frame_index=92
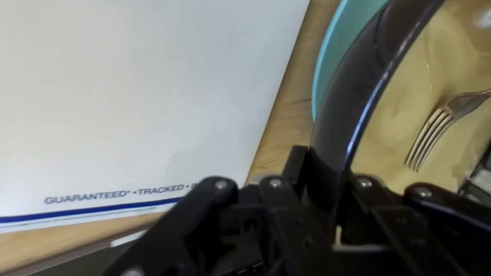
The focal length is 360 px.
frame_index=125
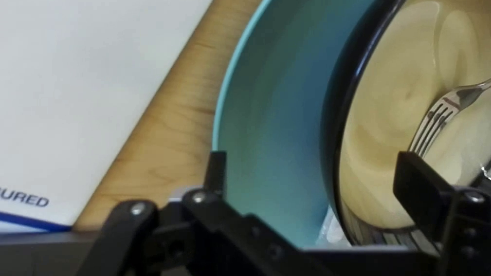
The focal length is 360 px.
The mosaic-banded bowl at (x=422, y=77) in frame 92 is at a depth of 214 mm.
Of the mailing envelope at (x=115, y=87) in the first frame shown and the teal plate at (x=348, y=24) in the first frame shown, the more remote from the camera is the teal plate.
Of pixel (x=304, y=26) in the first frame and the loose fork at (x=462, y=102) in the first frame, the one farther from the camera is pixel (x=304, y=26) in the first frame.
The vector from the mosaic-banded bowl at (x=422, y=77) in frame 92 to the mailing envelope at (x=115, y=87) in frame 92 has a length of 191 mm.
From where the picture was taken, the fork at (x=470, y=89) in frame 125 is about 252 mm away.
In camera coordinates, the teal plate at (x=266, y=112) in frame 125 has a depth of 222 mm.
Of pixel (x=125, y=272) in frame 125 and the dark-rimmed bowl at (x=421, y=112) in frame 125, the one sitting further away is the dark-rimmed bowl at (x=421, y=112) in frame 125.
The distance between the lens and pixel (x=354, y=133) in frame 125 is 238 mm.
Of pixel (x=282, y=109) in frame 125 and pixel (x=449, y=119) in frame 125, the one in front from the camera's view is pixel (x=282, y=109) in frame 125.
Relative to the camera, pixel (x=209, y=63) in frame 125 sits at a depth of 194 mm.
